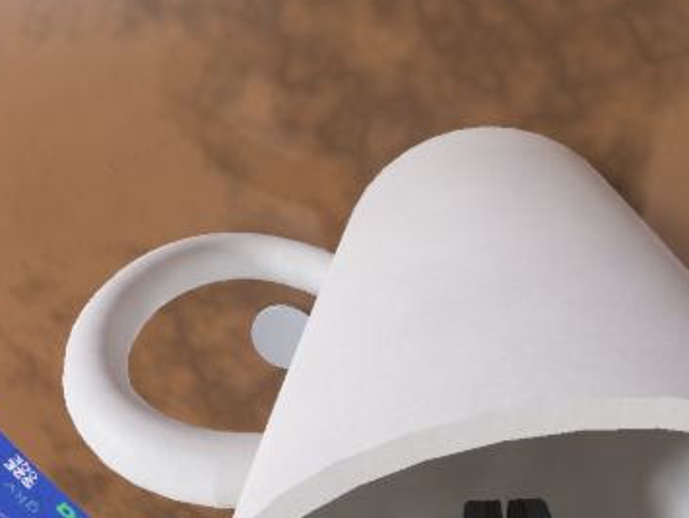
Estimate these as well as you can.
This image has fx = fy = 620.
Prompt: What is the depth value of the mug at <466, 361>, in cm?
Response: 5.1 cm

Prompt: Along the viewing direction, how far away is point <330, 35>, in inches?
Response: 5.5 in

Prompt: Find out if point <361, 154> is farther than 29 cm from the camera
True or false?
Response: False

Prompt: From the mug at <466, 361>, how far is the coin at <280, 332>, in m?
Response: 0.123 m

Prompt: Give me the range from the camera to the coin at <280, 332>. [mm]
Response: 170 mm

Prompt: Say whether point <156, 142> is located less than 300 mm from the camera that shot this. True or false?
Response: True

